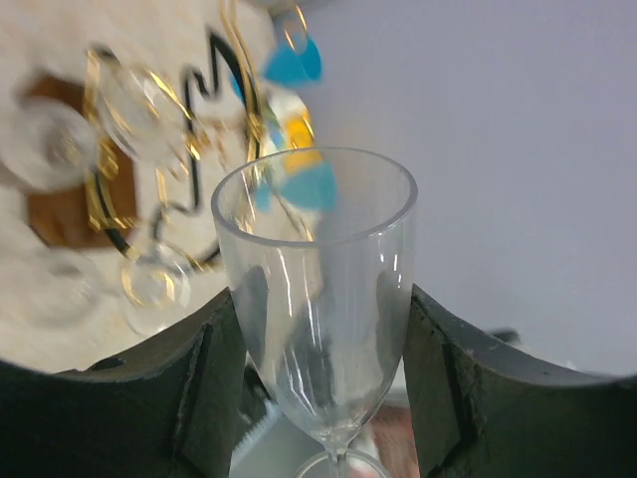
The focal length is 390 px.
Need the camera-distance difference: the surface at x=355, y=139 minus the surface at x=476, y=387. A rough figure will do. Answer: about 87 centimeters
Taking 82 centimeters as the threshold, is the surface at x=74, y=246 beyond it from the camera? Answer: no
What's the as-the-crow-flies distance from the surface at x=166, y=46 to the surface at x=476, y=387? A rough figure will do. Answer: about 71 centimeters
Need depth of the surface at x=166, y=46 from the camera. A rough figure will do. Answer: about 63 centimeters
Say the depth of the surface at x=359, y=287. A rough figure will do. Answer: about 10 centimeters
